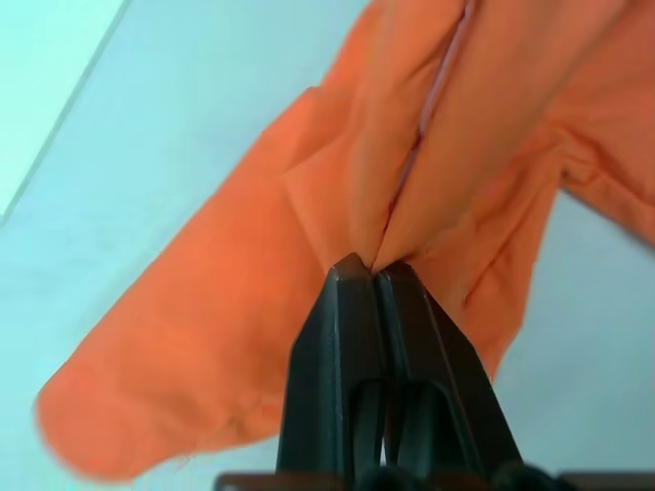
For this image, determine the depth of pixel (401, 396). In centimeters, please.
Pixel (401, 396) lies at roughly 6.3 cm from the camera.
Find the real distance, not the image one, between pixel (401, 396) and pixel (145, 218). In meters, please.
Pixel (401, 396) and pixel (145, 218) are 0.197 m apart.
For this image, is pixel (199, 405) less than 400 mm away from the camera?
Yes.
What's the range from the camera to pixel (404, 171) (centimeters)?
Looking through the camera, pixel (404, 171) is about 7.4 cm away.
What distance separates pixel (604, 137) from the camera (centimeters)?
Pixel (604, 137) sits 16.6 cm from the camera.
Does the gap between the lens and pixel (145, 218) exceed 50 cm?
No.
